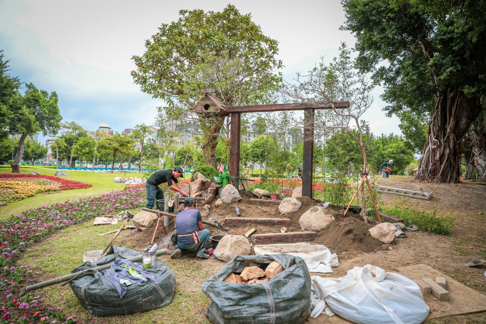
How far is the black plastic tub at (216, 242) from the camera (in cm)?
518.4
